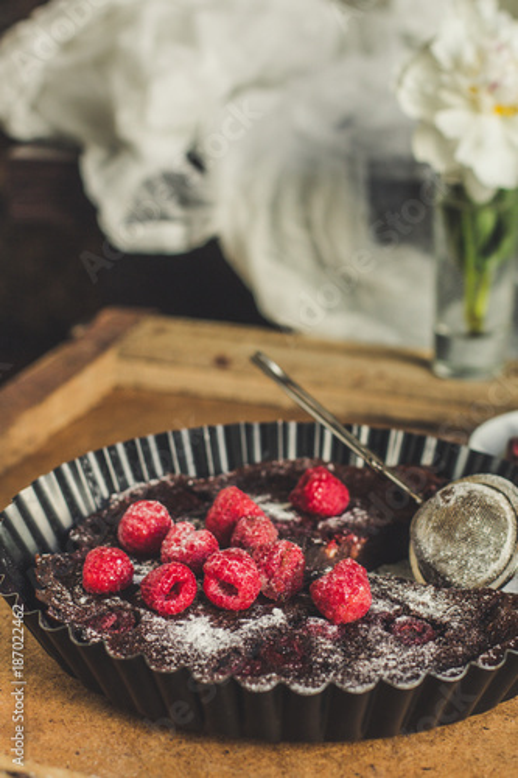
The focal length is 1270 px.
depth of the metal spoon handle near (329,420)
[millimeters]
approx. 499 mm
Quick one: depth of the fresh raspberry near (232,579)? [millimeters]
approx. 420 mm
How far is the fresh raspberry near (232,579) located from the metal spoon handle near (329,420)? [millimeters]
approx. 100 mm
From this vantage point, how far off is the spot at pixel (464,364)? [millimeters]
approx. 658 mm
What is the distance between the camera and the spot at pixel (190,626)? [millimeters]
approx. 418 mm
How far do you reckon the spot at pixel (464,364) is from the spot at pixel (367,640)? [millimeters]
approx. 272 mm
